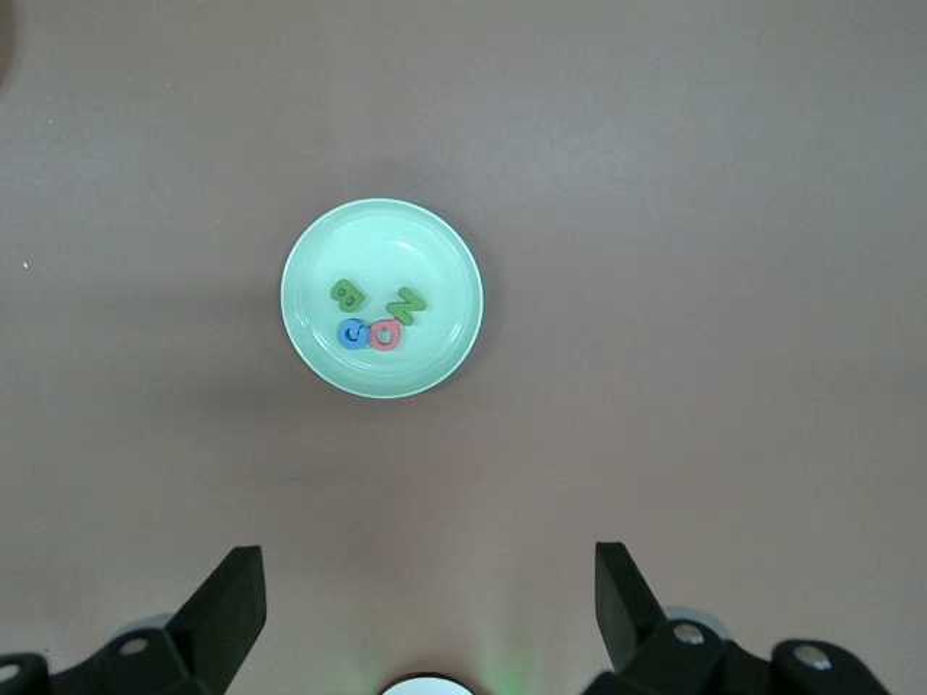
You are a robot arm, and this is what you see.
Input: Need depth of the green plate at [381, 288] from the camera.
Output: 22.3 in.
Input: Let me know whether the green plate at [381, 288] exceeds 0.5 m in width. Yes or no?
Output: No.
